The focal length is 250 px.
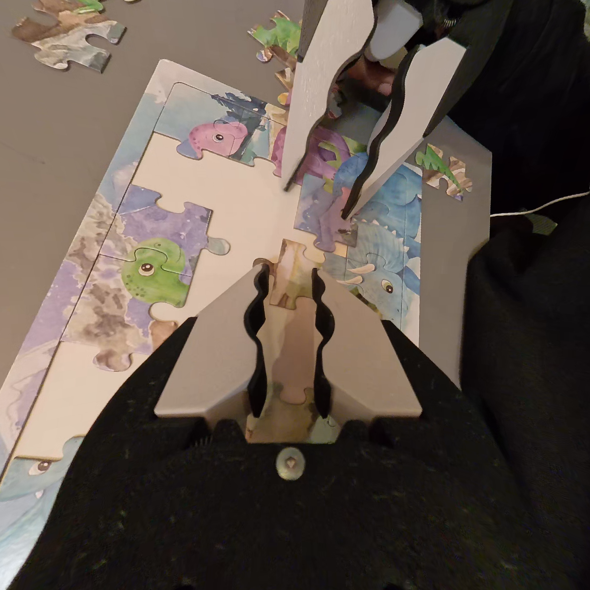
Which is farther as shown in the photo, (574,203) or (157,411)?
(574,203)

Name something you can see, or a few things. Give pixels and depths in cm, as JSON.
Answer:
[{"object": "puzzle board", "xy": [166, 73], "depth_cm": 16.8}, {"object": "grey table", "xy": [64, 112], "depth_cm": 14.3}]

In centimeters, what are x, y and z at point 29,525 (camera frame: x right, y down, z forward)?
(-10.7, 9.3, 10.0)

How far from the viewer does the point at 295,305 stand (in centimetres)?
15.5

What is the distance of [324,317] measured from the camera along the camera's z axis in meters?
0.11

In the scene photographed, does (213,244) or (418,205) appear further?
(418,205)

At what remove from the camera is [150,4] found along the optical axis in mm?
178

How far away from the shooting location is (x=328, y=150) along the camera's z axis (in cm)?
19.3

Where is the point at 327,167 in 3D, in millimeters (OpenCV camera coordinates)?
(25, -98, 189)

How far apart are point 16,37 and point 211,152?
0.12 metres

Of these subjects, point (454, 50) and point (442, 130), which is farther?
point (442, 130)

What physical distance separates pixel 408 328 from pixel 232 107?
20.2 centimetres

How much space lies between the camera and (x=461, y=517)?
0.142ft

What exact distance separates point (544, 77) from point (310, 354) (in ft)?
0.98

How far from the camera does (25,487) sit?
0.10 metres

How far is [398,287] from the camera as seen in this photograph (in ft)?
0.60

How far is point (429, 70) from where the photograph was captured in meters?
0.13

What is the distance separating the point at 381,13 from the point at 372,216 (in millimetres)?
110
